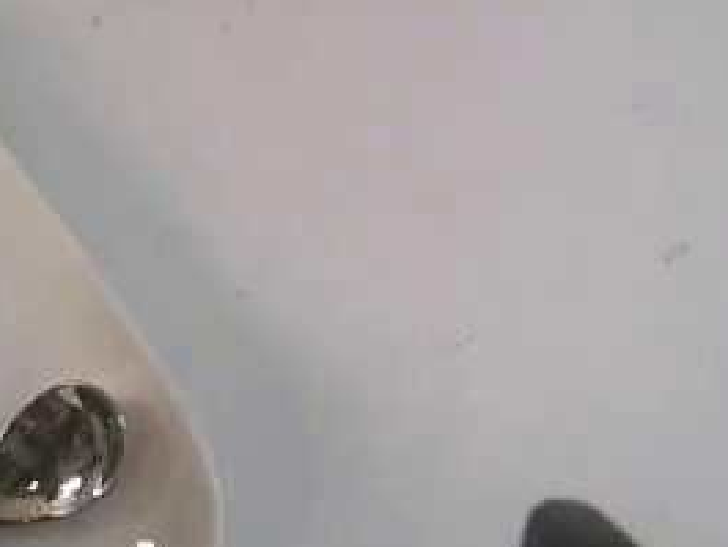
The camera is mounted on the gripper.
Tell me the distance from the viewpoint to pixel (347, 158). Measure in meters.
0.361

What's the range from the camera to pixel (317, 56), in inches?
14.5

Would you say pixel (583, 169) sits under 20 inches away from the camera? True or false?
true

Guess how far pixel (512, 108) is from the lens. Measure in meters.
0.370

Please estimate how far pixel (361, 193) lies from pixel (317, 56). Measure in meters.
0.041

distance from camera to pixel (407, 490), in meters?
0.336

